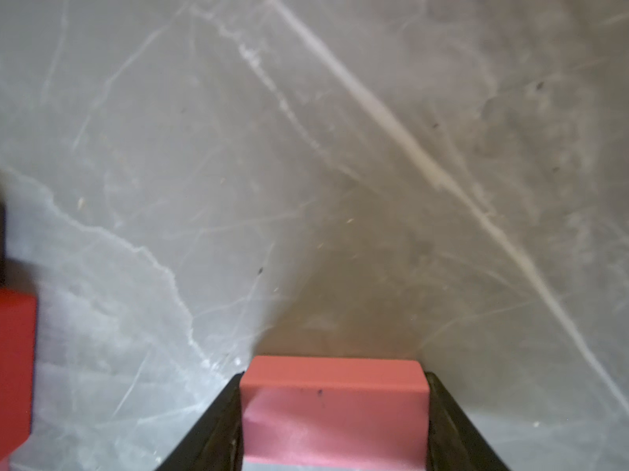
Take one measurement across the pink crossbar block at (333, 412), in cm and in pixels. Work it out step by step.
True span ~ 5.6 cm
Edges: (242, 410), (428, 416)
Span in the image = sqrt((428 - 242)**2 + (416 - 410)**2) = 186 px
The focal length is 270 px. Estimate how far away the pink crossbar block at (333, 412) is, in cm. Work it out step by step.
Depth = focal length * true span / span in the image = 270 * 5.6 / 186 = 8.1 cm
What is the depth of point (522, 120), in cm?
8.4
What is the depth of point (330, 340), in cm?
9.8
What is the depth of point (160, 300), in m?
0.10
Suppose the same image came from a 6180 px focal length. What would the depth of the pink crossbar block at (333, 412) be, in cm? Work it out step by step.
Depth = focal length * true span / span in the image = 6180 * 5.6 / 186 = 186.1 cm
